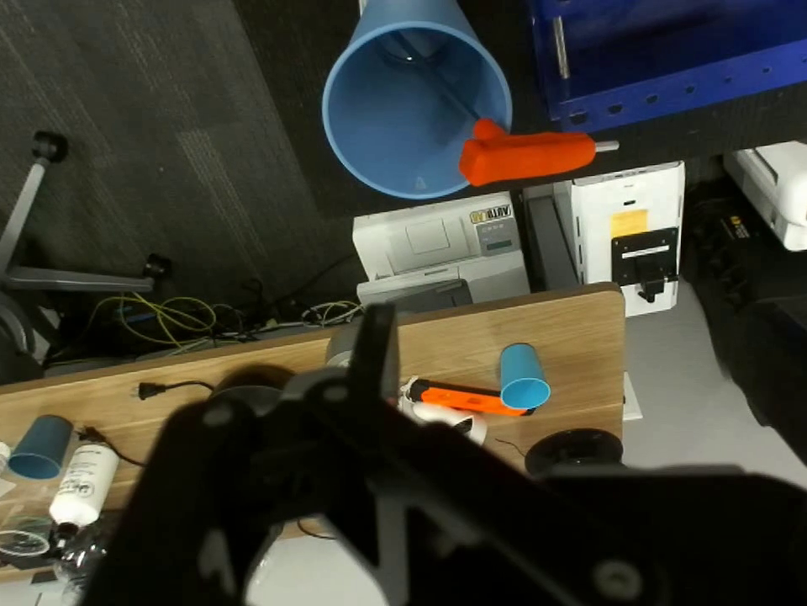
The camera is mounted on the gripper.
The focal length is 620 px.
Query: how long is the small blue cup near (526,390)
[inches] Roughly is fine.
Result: 4 inches
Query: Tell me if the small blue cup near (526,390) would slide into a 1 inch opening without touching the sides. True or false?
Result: false
